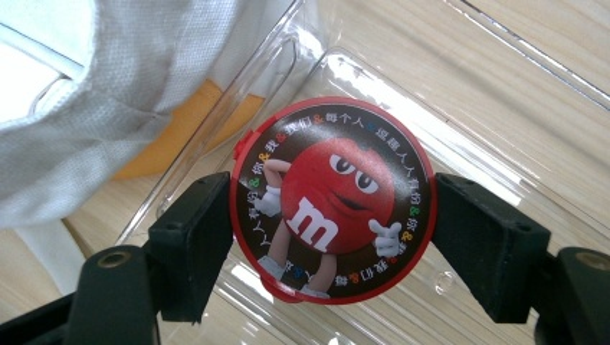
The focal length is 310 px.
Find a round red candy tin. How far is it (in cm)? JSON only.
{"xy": [333, 190], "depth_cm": 7.7}
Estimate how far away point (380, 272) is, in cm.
7.8
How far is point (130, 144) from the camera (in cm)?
9.2
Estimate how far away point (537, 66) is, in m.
0.180
